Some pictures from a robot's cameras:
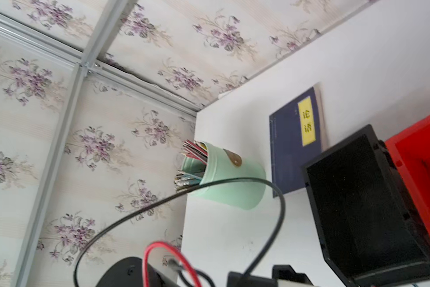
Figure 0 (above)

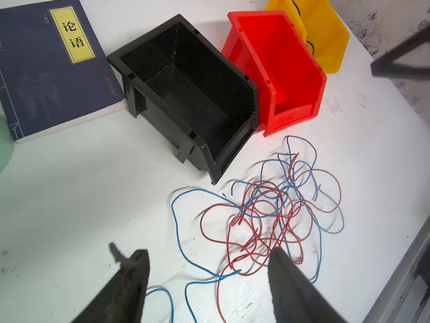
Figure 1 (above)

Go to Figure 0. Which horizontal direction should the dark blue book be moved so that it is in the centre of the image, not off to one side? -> Left
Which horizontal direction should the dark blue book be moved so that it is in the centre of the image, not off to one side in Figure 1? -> Right
